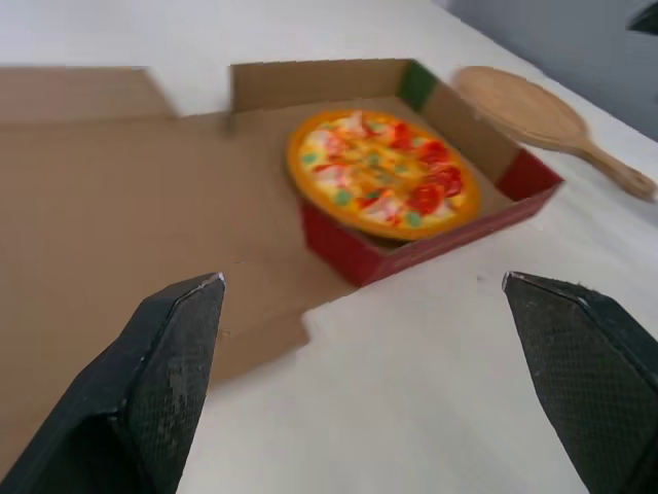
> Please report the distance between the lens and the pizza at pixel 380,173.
0.330 m
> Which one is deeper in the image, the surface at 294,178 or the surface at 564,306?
the surface at 294,178
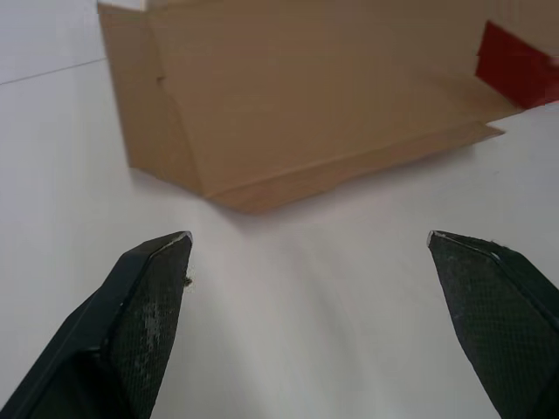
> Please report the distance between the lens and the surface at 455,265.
0.089 m
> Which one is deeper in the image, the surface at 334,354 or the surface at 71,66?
the surface at 71,66
